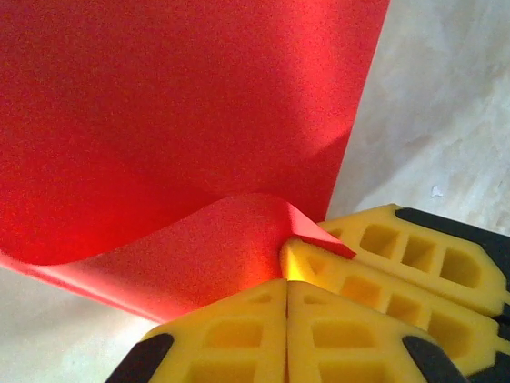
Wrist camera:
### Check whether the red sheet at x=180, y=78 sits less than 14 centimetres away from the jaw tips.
Yep

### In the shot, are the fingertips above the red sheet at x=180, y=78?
Nope

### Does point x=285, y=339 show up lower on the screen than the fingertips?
Yep

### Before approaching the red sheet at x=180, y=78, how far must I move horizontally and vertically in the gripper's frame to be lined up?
Left: 2.3 centimetres; up: 5.6 centimetres

